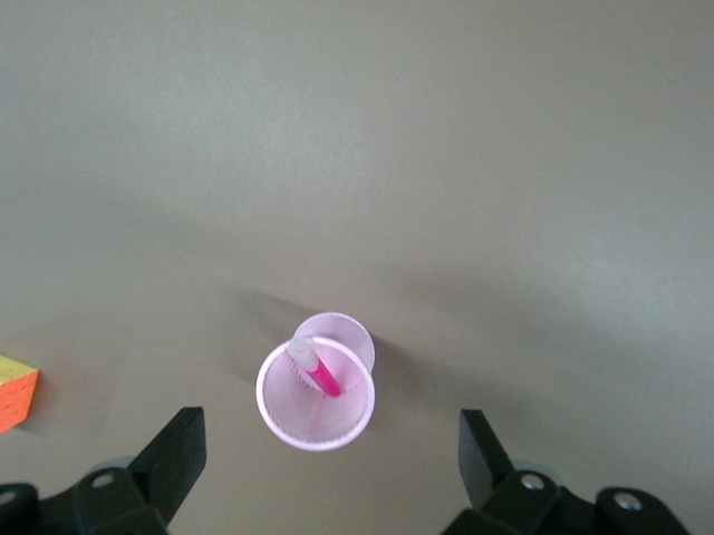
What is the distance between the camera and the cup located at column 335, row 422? 35.5 centimeters
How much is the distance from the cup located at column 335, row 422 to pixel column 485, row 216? 22.2 centimeters
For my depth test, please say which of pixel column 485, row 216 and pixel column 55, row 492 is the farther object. Pixel column 55, row 492
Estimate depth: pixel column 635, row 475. 41.0 centimeters
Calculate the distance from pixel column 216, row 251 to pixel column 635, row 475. 45.4 centimeters
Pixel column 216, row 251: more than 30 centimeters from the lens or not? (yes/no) Yes
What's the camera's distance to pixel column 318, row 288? 40.9 centimeters
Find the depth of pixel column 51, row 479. 45.8 centimeters
